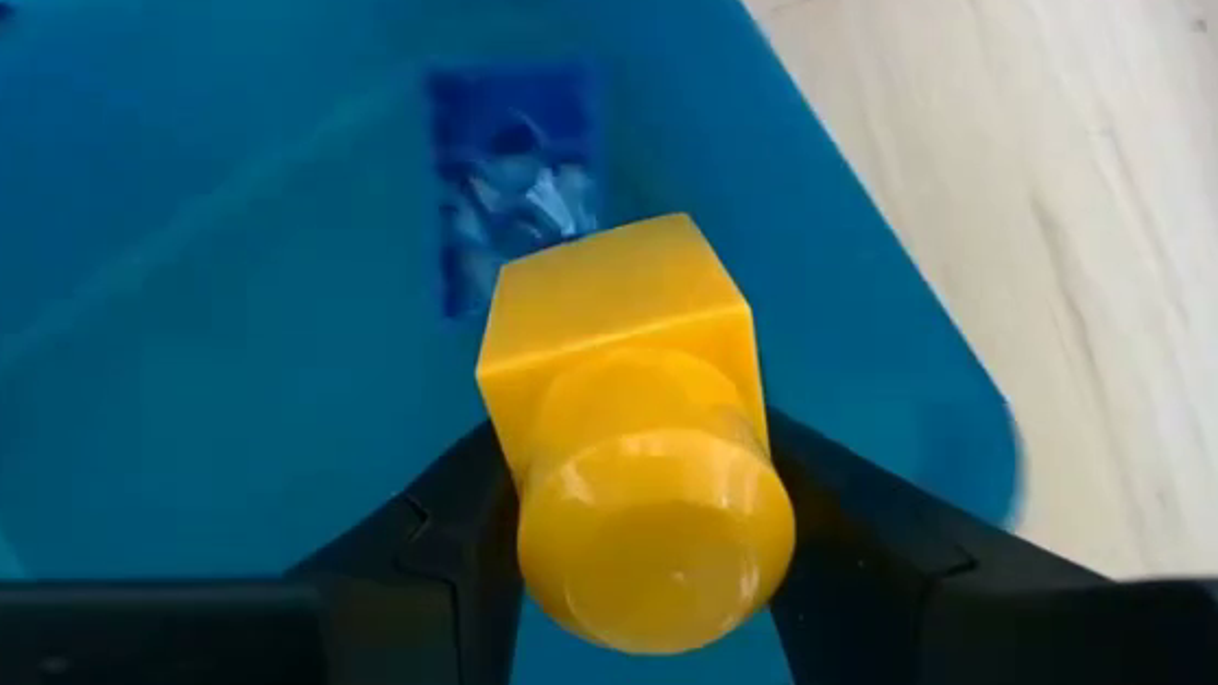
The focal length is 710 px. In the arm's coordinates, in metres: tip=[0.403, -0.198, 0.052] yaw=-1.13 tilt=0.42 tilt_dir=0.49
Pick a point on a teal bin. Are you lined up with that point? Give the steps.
Teal bin: at (171, 361)
Spot straight below the gripper: (632, 430)
Error right in the picture ≈ -0.099 m
Error up in the picture ≈ 0.010 m
Picture right, in the arm's axes = (cos(yaw), sin(yaw)) = (cos(-1.13), sin(-1.13)) = (0.427, -0.904)
Picture up, in the arm's axes = (-sin(yaw), cos(yaw)) = (0.904, 0.427)
Move = error right · picture right + error up · picture up = -0.099 · (0.427, -0.904) + 0.010 · (0.904, 0.427) = (-0.033, 0.094) m
Target = tip + move = (0.403, -0.198) + (-0.033, 0.094) = (0.370, -0.104) m
Length of the move = √((-0.033)² + 0.094²) = 0.100 m
Lined up (within 0.02 m)? 0.100 ≥ 0.02, so no
